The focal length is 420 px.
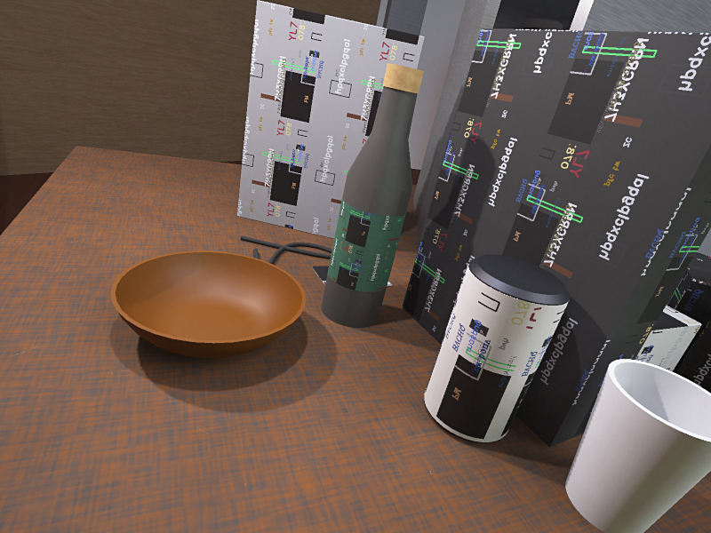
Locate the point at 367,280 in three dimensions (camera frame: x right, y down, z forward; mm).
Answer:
(11, 13, 385)

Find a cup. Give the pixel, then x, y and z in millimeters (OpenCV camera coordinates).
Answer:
(640, 447), at (152, 97, 226)

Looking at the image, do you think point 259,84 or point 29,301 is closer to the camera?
point 29,301

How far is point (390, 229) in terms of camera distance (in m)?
0.370

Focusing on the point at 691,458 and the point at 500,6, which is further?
the point at 500,6

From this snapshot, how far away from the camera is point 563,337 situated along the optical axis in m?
0.298

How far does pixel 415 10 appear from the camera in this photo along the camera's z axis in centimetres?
165.4

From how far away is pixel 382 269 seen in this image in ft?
1.270

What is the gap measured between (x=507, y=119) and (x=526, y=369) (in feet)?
0.631

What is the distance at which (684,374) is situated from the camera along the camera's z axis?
43.0 cm

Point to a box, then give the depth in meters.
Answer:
(574,194), 0.287 meters

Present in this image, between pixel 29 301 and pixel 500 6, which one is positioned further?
pixel 500 6

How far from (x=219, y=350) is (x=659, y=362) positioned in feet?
1.275

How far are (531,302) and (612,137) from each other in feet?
0.387

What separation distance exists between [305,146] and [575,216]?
37.5 centimetres

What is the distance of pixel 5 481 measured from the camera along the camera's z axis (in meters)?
0.211

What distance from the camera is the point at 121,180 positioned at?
2.147ft

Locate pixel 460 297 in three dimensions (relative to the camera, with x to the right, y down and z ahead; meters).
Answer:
(0.071, 0.021, 0.285)

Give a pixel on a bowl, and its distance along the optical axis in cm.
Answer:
(208, 302), 38.7 cm

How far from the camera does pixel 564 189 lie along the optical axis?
0.963 feet
